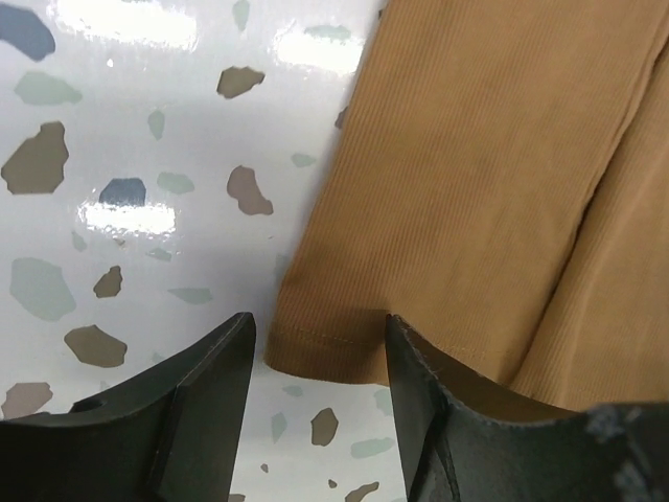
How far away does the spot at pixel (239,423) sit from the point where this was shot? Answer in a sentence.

That's 12.4 centimetres.

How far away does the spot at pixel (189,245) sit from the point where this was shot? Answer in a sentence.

That's 14.3 centimetres.

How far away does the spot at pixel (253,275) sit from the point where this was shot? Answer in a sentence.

That's 15.1 centimetres.

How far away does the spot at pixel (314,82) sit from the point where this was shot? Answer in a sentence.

That's 13.4 centimetres.

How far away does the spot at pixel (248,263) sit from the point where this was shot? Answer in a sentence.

That's 14.9 centimetres.

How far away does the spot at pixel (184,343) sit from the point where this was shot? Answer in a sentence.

That's 15.4 centimetres.

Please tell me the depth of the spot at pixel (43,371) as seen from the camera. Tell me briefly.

Looks like 14.7 centimetres.

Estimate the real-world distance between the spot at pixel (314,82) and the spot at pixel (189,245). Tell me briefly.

Around 7.0 centimetres, point to point.

